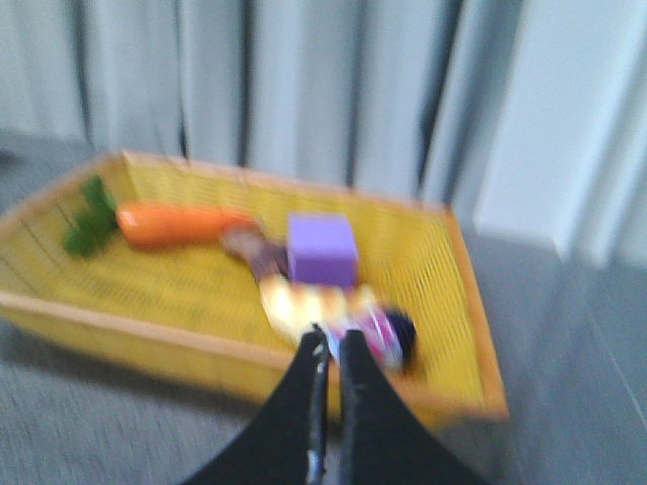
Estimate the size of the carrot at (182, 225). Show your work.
Actual size ≈ 13.7 cm
Edge pixels: (119, 225), (257, 225)
Apparent size = 257 - 119 = 138 px
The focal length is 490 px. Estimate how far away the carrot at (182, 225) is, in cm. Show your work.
Depth = focal length × actual size / apparent size = 490 × 13.7 / 138 = 48.6 cm
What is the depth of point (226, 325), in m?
0.428
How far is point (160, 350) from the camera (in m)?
0.330
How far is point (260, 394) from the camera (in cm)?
35.5
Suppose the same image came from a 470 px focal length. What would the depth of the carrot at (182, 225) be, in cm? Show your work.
Depth = focal length × actual size / apparent size = 470 × 13.7 / 138 = 46.7 cm
